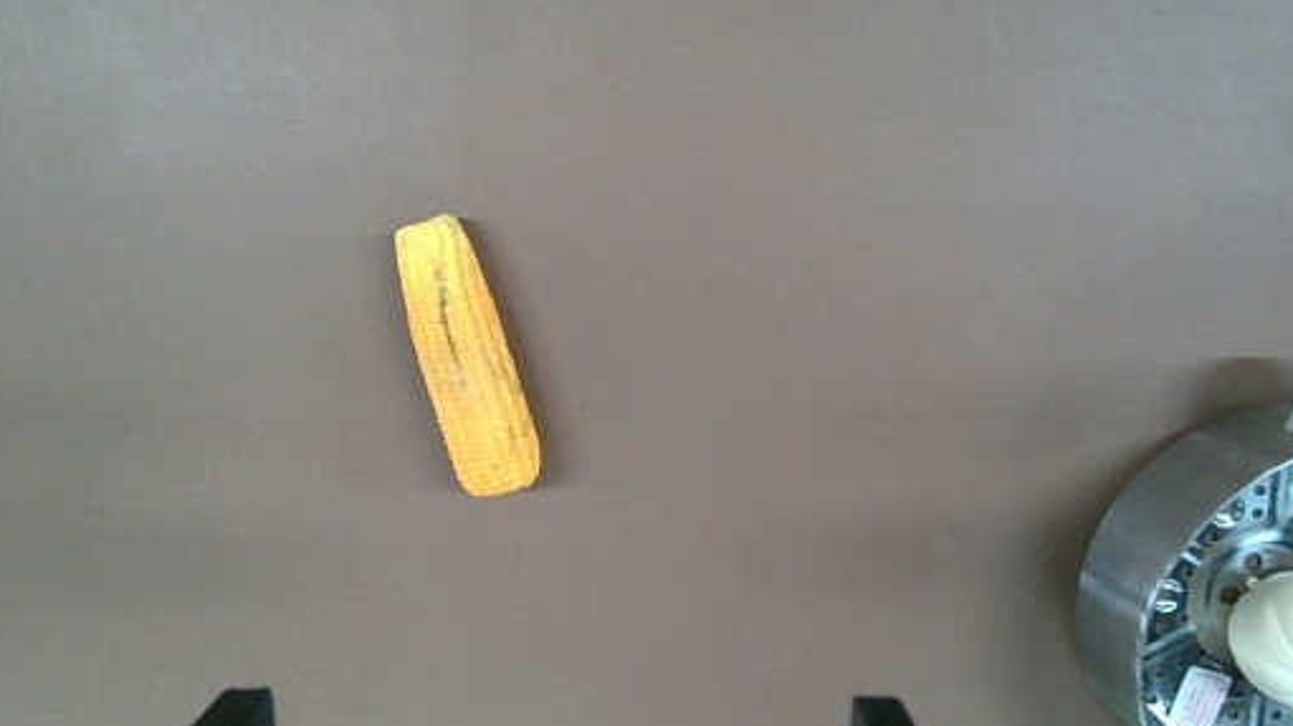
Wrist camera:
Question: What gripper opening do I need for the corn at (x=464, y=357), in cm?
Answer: 4.7 cm

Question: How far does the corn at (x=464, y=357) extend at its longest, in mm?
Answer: 149 mm

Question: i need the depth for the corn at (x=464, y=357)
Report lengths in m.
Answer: 0.514 m

